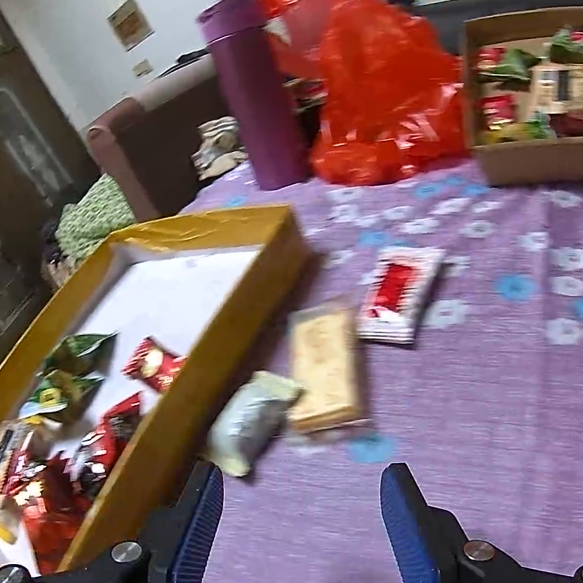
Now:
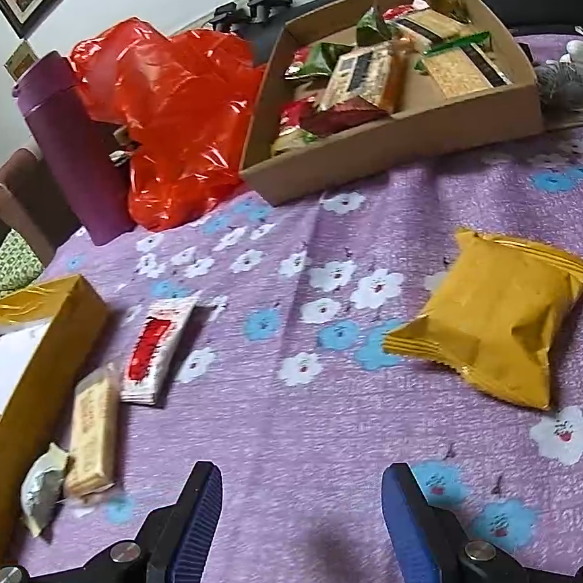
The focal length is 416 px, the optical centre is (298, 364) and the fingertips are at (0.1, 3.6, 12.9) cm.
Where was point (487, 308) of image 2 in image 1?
out of view
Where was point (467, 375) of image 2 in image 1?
out of view
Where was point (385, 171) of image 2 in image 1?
out of view
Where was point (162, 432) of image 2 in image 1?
[419, 373]
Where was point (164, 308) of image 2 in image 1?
[401, 254]
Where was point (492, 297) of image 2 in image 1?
out of view
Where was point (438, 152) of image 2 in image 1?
out of view
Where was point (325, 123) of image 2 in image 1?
[563, 125]
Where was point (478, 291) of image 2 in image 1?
out of view
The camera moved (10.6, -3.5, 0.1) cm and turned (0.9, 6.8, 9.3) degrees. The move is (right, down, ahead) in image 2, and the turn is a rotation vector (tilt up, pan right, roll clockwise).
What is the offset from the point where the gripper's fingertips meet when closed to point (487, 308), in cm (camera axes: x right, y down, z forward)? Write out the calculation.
In image 1: out of view, so can't triangulate
Estimated depth ≈ 13.4 cm
Right of the camera ≈ 6.6 cm
Down from the camera ≈ -2.0 cm
From the fingertips = (right, down, depth) − fingertips = (6.6, -2.0, 13.4) − (0.1, 3.6, 12.9) = (6.5, -5.6, 0.5) cm
Is that point where the fingertips would close? no
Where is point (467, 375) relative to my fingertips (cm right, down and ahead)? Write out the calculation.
In image 1: out of view, so can't triangulate
Estimated depth ≈ 14.1 cm
Right of the camera ≈ 6.1 cm
Down from the camera ≈ 0.4 cm
From the fingertips = (right, down, depth) − fingertips = (6.1, 0.4, 14.1) − (0.1, 3.6, 12.9) = (6.0, -3.2, 1.2) cm
Is that point where the fingertips would close? no
